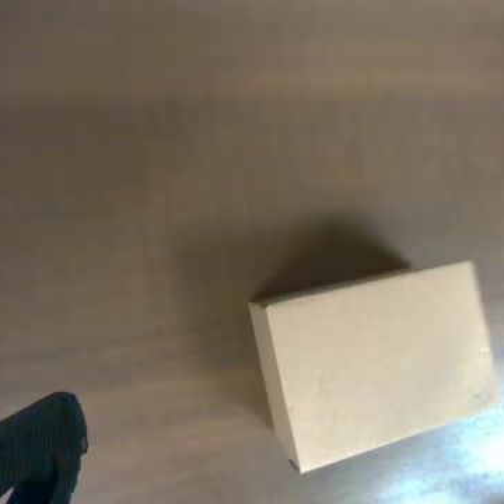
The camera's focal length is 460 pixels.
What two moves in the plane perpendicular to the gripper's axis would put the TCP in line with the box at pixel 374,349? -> Right: 5.2 cm, down: 16.9 cm
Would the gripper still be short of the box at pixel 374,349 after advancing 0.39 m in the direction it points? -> Nope
